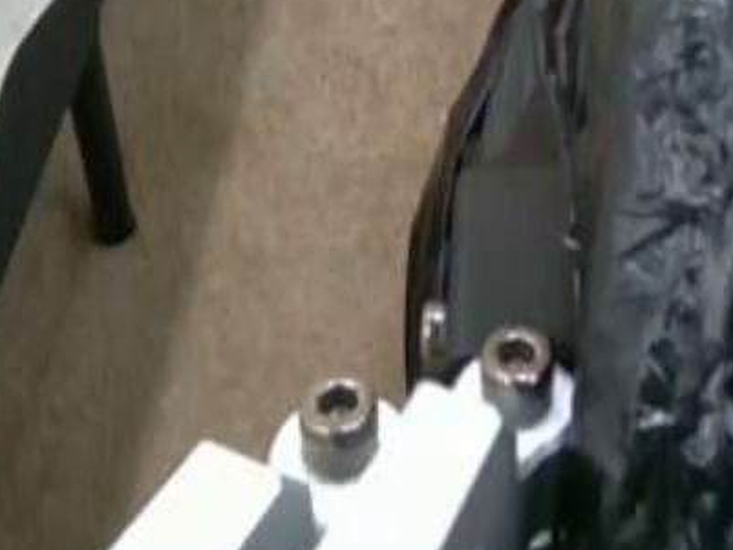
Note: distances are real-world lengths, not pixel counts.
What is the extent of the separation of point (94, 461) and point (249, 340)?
0.11 m

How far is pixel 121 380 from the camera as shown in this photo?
0.60 m

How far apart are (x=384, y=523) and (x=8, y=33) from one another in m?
0.20

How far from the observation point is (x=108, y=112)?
1.877 feet

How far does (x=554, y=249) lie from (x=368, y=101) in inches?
24.12

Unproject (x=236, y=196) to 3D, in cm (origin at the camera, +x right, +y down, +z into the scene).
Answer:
(-9.0, -4.4, 66.7)

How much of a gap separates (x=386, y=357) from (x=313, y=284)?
0.07 meters

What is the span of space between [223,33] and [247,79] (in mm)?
41

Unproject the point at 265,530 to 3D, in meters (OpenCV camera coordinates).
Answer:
(-0.008, 0.017, 0.083)

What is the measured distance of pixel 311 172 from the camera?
0.68 m

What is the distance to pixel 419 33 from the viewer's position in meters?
0.75

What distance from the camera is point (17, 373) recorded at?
0.60 m

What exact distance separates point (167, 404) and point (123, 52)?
229 mm

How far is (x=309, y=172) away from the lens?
2.228 ft

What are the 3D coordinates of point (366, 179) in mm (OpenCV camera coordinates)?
(3, -55, 680)

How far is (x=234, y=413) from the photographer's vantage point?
598 mm

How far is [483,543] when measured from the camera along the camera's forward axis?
0.09 metres

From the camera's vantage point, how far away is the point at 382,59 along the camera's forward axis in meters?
0.73
